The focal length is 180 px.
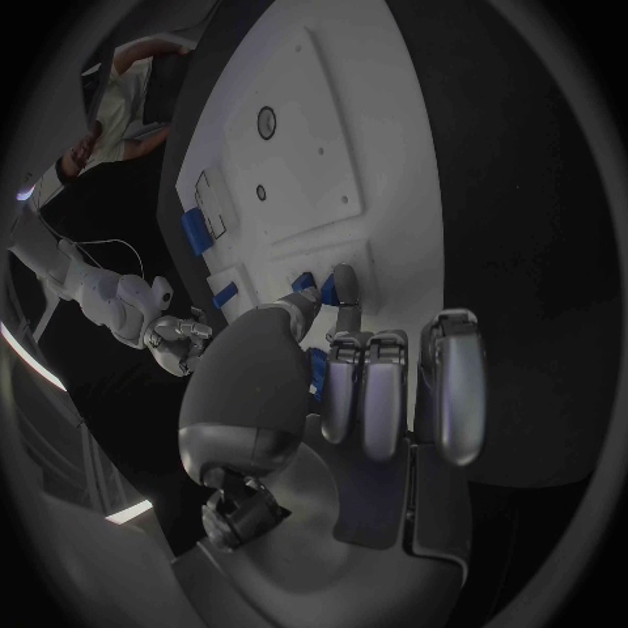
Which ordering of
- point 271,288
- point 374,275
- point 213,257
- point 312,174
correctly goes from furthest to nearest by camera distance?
point 213,257 > point 271,288 > point 374,275 > point 312,174

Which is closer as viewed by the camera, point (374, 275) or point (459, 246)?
point (459, 246)

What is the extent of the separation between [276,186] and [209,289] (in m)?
0.353

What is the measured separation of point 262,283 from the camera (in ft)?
0.760

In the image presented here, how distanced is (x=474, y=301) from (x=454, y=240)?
0.131ft

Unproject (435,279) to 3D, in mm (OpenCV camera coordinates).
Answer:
(83, -20, 106)

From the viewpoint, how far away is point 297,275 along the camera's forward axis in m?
0.172

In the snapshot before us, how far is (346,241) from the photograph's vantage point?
13.2cm

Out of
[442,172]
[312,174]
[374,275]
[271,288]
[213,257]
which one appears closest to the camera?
[442,172]

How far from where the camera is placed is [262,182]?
138 mm

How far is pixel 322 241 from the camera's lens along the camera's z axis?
145mm

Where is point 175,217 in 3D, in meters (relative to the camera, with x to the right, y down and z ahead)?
(-0.350, -0.196, 0.337)

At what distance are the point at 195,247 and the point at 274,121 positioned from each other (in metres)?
0.211

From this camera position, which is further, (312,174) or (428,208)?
(312,174)

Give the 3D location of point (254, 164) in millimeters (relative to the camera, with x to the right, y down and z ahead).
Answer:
(-55, -109, 132)

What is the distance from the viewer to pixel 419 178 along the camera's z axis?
0.083m

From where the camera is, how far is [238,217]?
193 mm

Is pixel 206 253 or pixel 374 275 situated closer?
pixel 374 275

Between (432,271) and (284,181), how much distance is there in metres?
0.123

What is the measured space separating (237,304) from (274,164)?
205mm

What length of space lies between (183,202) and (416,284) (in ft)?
1.273

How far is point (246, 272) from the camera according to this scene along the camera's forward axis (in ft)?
0.787

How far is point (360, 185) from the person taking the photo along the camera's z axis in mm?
103
